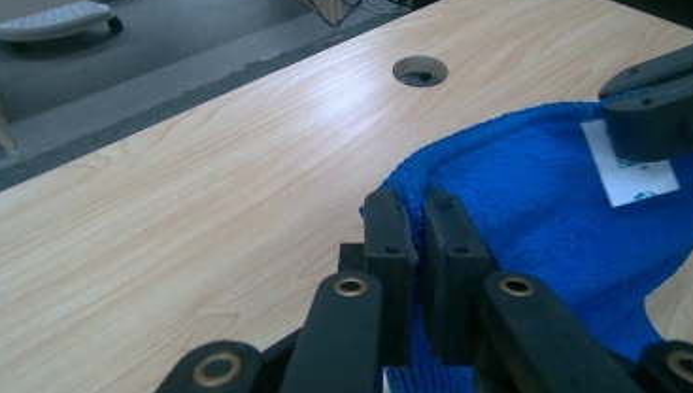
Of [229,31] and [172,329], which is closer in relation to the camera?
[172,329]

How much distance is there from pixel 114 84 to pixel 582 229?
1.59m

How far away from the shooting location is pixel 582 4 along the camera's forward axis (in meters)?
0.42

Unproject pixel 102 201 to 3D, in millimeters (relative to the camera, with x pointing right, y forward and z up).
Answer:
(-165, 285, -3)

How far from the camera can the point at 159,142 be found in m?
0.32

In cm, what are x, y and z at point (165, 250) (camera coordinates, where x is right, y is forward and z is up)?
(-11.0, 25.5, -3.3)

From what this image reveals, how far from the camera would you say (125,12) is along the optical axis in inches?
67.87

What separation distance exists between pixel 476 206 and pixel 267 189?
0.20m

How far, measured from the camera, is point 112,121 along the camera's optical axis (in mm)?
1278

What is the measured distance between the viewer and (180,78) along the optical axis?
1411 mm

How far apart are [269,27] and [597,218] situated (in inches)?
65.45

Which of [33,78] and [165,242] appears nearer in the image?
[165,242]

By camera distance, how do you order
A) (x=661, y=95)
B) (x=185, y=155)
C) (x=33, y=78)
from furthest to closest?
(x=33, y=78) > (x=185, y=155) > (x=661, y=95)

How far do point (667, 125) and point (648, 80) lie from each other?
0.02 meters

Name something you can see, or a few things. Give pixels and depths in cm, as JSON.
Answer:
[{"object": "small white label", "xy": [633, 172], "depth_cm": 12.7}, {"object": "desk", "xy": [157, 227], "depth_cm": 26.7}]

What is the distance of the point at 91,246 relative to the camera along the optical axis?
261mm

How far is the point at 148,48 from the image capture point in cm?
154.0

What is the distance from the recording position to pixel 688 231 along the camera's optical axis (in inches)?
5.30
